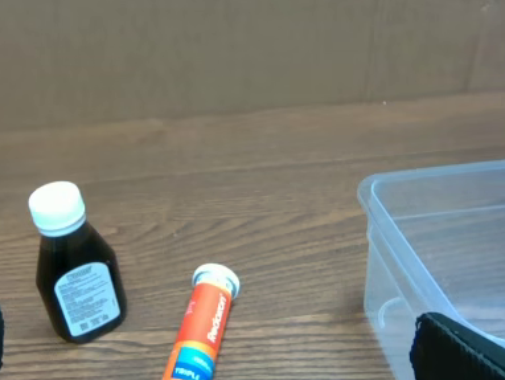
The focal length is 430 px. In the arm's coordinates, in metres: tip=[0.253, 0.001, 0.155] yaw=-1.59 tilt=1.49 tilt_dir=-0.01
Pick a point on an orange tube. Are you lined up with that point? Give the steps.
Orange tube: at (188, 372)
Going straight down, the gripper lands: below the picture
Offset right in the picture ≈ -0.019 m
Offset up in the picture ≈ 0.084 m
Picture right, in the arm's axes = (cos(yaw), sin(yaw)) = (cos(-1.59), sin(-1.59)) = (-0.019, -1.000)
Picture up, in the arm's axes = (-sin(yaw), cos(yaw)) = (1.000, -0.019)
Move = offset right × picture right + offset up × picture up = -0.019 × (-0.019, -1.000) + 0.084 × (1.000, -0.019) = (0.084, 0.017) m
New position = tip + move = (0.253, 0.001) + (0.084, 0.017) = (0.337, 0.018) m
Length of the move = √(0.084² + 0.017²) = 0.086 m
Lined up (within 0.02 m)? 0.086 ≥ 0.02, so no
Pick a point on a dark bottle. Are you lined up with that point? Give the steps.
Dark bottle: at (79, 282)
Going straight down, the gripper lands: below the picture
Offset right in the picture ≈ -0.087 m
Offset up in the picture ≈ 0.131 m
Picture right, in the arm's axes = (cos(yaw), sin(yaw)) = (cos(-1.59), sin(-1.59)) = (-0.019, -1.000)
Picture up, in the arm's axes = (-sin(yaw), cos(yaw)) = (1.000, -0.019)
Move = offset right × picture right + offset up × picture up = -0.087 × (-0.019, -1.000) + 0.131 × (1.000, -0.019) = (0.133, 0.085) m
New position = tip + move = (0.253, 0.001) + (0.133, 0.085) = (0.386, 0.086) m
Length of the move = √(0.133² + 0.085²) = 0.158 m
Lined up (within 0.02 m)? 0.158 ≥ 0.02, so no
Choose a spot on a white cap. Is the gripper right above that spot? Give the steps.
White cap: at (56, 205)
Going straight down, the gripper lands: below the picture
Offset right in the picture ≈ -0.092 m
Offset up in the picture ≈ 0.141 m
Picture right, in the arm's axes = (cos(yaw), sin(yaw)) = (cos(-1.59), sin(-1.59)) = (-0.019, -1.000)
Picture up, in the arm's axes = (-sin(yaw), cos(yaw)) = (1.000, -0.019)
Move = offset right × picture right + offset up × picture up = -0.092 × (-0.019, -1.000) + 0.141 × (1.000, -0.019) = (0.143, 0.089) m
New position = tip + move = (0.253, 0.001) + (0.143, 0.089) = (0.396, 0.090) m
Length of the move = √(0.143² + 0.089²) = 0.168 m
Lined up (within 0.02 m)? 0.168 ≥ 0.02, so no
